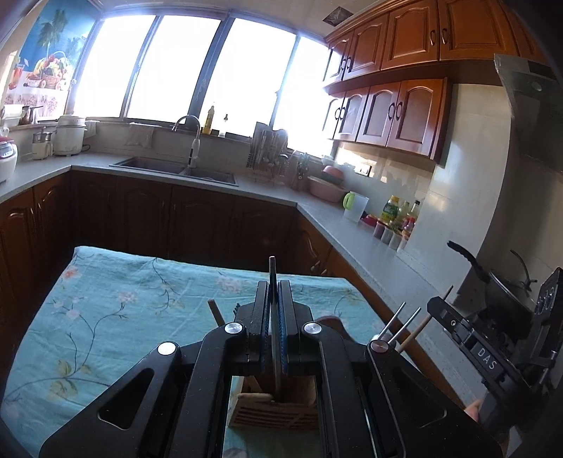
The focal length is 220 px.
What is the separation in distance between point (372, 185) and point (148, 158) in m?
1.669

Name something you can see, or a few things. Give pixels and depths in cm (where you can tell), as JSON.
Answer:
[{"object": "metal utensil", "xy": [272, 270]}, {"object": "cloth", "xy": [106, 310], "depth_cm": 29.4}]

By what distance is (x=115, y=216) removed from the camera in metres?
1.040

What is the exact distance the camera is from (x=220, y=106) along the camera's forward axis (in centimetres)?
155.9

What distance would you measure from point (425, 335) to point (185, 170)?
1.469 m

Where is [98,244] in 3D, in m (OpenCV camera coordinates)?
(-1.105, 0.083, 1.067)

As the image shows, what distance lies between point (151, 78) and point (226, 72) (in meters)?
0.667

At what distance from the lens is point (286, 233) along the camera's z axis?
4.363 feet

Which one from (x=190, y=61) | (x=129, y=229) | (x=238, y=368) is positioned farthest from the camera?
(x=190, y=61)

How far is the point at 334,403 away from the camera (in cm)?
4.3

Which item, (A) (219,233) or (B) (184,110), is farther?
(B) (184,110)

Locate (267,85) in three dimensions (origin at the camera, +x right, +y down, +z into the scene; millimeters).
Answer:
(-32, -1259, 1580)

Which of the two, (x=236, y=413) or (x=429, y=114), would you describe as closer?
(x=236, y=413)

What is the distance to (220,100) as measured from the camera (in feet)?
5.062

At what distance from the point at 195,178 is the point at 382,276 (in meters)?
1.044

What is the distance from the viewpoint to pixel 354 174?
5.386 ft

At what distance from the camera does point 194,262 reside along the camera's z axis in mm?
1285

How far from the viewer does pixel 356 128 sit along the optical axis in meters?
1.203
